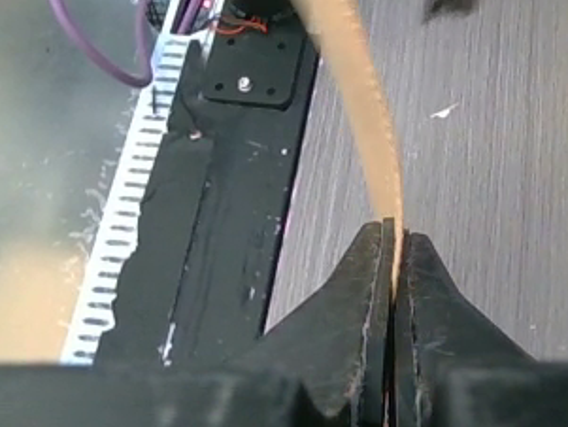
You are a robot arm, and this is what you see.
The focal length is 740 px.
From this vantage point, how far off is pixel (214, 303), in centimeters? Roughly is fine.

Estimated at 51 centimeters.

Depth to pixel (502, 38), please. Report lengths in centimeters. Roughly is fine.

It's about 54 centimeters away.

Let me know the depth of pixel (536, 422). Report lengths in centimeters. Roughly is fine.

Close to 3 centimeters.

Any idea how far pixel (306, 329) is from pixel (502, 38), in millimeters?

Around 500 millimeters, point to point.

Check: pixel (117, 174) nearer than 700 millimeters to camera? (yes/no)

yes

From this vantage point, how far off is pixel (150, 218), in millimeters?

Pixel (150, 218) sits about 542 millimeters away.

